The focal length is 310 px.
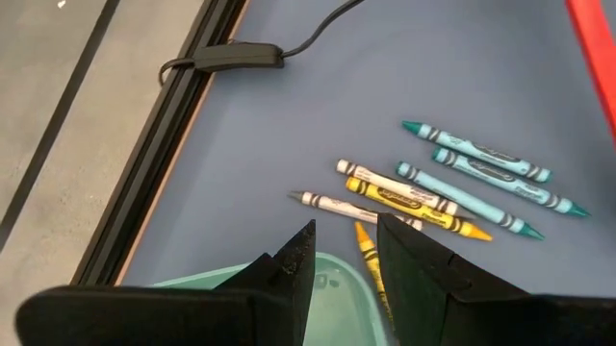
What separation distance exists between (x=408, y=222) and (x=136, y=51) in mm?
1455

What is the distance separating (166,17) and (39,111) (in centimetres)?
69.5

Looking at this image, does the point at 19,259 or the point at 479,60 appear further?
the point at 19,259

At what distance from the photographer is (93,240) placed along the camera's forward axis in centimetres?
22.6

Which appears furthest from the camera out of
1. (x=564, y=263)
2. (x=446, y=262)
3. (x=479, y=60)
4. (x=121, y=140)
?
(x=121, y=140)

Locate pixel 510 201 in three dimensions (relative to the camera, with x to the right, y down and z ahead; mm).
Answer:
(122, 15, 188)

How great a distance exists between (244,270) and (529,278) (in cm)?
18.6

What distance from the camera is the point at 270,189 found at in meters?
0.220

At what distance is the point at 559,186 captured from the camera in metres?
0.184

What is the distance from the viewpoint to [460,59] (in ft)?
0.679

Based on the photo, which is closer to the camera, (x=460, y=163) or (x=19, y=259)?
(x=460, y=163)

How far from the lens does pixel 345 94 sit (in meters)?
0.220

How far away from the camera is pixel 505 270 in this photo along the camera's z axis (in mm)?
183

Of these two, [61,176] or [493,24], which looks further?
[61,176]

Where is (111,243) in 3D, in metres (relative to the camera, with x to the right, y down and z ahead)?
(-0.144, 0.049, 0.224)

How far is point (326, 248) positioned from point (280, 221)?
3.7cm

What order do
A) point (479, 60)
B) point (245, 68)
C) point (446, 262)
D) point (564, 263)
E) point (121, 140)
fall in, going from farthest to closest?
point (121, 140) → point (245, 68) → point (479, 60) → point (564, 263) → point (446, 262)

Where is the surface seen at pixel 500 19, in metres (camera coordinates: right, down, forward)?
(0.126, -0.104, 0.205)

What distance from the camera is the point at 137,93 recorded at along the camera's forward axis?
4.099ft

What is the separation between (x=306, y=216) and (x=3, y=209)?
1.703 meters

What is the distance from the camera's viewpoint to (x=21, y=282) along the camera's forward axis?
1229 millimetres

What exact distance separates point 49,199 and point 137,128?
480 mm

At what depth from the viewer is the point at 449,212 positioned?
0.189 meters
